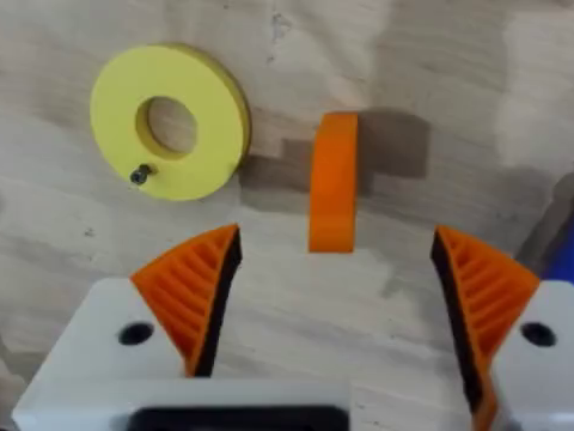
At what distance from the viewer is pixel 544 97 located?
23.0cm

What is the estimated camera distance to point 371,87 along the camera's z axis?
243mm

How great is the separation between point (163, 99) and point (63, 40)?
0.063 metres

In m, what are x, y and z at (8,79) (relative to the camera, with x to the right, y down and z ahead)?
(-0.165, -0.081, 0.275)

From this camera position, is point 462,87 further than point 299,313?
No

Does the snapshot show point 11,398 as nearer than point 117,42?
No

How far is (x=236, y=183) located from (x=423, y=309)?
158mm

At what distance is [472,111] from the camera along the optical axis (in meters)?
0.240

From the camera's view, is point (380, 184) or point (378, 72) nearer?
point (378, 72)

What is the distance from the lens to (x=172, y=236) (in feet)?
1.013

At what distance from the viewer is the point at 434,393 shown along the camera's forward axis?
1.118 feet

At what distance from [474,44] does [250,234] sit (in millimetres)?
178

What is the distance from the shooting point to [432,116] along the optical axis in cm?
24.5

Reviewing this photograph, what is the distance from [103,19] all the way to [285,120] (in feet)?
0.372

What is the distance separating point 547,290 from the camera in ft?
0.415

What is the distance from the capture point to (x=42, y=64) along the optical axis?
26.7cm

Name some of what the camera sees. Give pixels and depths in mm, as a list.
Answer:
- small screw [141,176]: 260 mm

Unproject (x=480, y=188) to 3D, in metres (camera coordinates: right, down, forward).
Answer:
(0.118, -0.017, 0.259)
